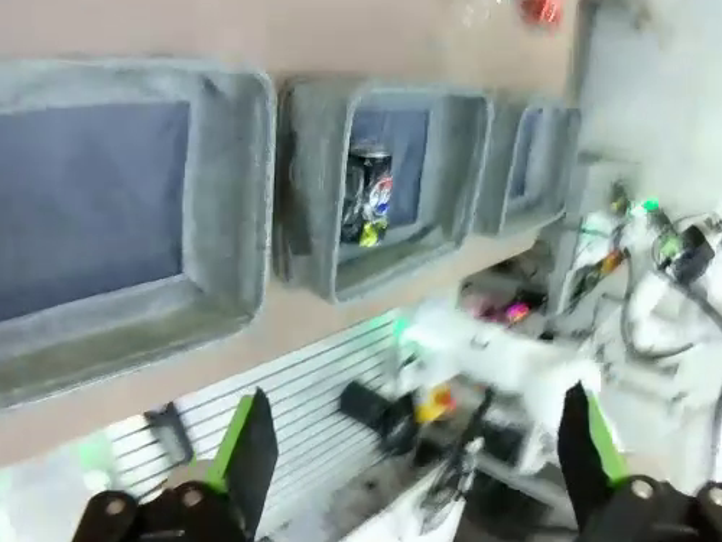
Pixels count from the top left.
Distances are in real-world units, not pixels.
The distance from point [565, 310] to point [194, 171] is 193.7 cm.
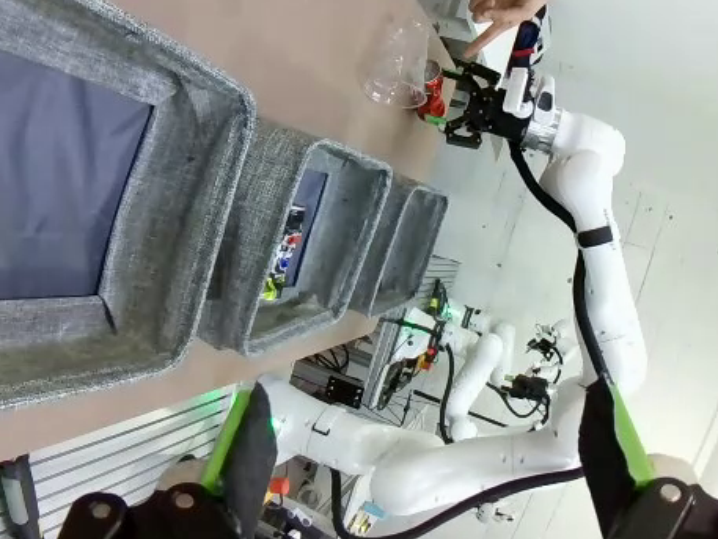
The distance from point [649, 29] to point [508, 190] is 153.5 cm.
